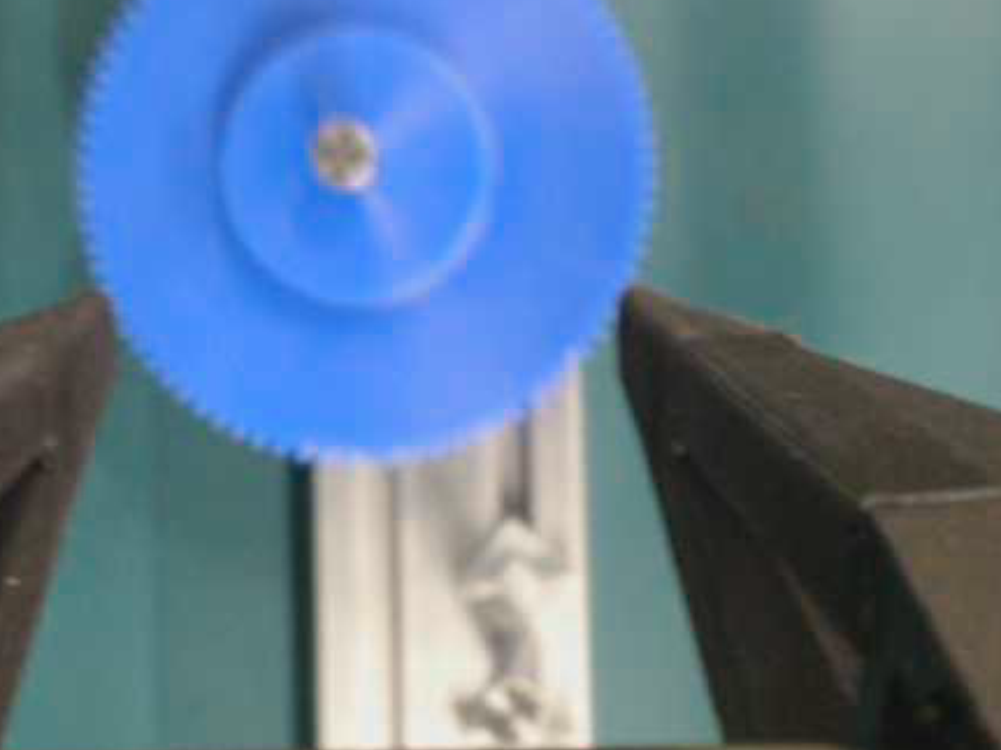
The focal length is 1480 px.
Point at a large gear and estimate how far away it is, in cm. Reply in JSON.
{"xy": [370, 161], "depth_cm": 29.1}
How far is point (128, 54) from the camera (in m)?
0.322
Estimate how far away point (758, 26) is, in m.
0.371
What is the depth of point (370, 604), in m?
0.342
